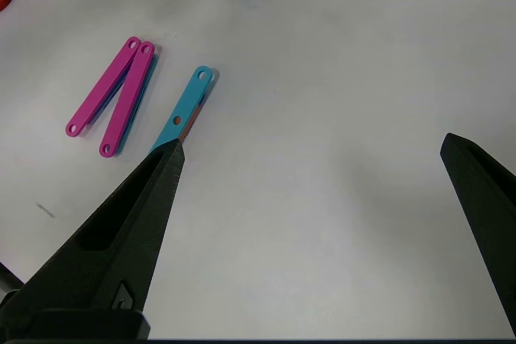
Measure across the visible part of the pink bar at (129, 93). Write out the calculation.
Actual span ≈ 12.9 cm
Edges: (106, 157), (149, 42)
Span in the image = √((149 - 106)² + (157 - 42)²) = 123 px
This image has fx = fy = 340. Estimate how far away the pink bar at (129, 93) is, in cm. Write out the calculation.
Depth = focal length × actual span / span in the image = 340 × 12.9 / 123 = 35.7 cm
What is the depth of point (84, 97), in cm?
38.4
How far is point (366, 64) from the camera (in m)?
0.29
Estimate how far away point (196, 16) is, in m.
0.36
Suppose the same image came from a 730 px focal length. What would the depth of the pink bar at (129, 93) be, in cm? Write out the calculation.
Depth = focal length × actual span / span in the image = 730 × 12.9 / 123 = 76.6 cm
